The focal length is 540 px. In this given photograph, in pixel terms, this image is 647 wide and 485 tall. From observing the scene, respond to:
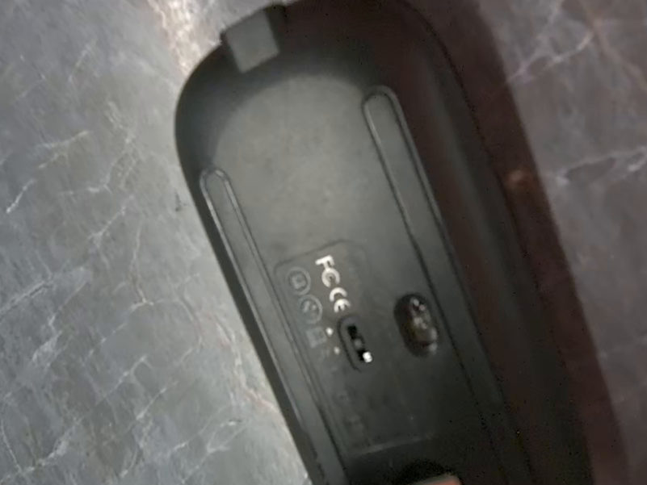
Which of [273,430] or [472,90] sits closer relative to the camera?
[472,90]

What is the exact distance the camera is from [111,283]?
138 millimetres

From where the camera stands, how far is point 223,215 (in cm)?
9.9

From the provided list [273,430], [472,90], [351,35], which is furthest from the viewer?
[273,430]

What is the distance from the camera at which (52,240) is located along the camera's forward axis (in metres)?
0.140

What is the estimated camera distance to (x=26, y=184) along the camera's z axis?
13.9 cm

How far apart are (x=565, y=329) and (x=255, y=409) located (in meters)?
0.073

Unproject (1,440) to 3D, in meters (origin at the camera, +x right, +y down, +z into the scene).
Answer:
(-0.089, 0.051, 0.155)

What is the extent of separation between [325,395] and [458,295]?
0.099ft

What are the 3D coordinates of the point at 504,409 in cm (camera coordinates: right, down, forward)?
(3.1, 2.7, 9.3)

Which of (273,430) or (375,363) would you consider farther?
(273,430)

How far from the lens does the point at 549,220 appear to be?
109 mm

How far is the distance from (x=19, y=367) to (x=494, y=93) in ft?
0.449

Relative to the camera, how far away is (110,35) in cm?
12.7

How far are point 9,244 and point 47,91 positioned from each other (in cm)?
3.9

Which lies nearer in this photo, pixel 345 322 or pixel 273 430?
pixel 345 322

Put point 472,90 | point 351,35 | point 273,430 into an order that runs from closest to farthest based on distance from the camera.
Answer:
point 351,35 → point 472,90 → point 273,430

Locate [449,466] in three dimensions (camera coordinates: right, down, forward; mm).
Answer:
(23, 37, 97)

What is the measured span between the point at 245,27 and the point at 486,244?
5.3 centimetres

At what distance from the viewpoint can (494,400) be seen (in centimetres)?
9.3

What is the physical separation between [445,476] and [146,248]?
0.083 metres

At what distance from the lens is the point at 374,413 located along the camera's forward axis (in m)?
0.099

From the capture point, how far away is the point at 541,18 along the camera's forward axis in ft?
0.339
